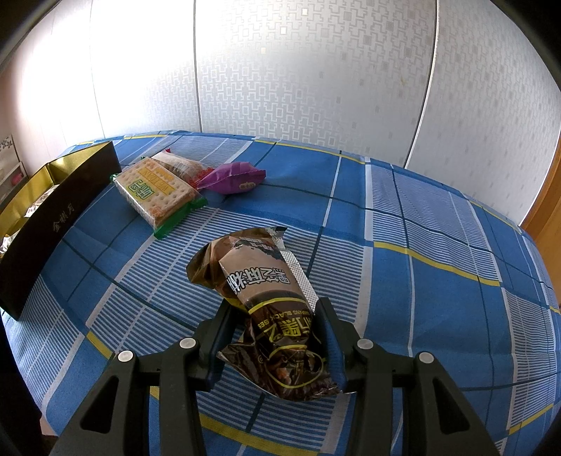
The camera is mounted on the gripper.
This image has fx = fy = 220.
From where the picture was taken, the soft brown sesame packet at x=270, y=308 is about 0.093m away.
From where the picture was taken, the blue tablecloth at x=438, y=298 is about 0.126m away.
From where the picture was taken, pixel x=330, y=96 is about 0.266m away.
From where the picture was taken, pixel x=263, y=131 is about 0.341m away.
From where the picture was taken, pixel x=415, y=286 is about 0.135m away.
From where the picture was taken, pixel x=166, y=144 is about 0.298m away.
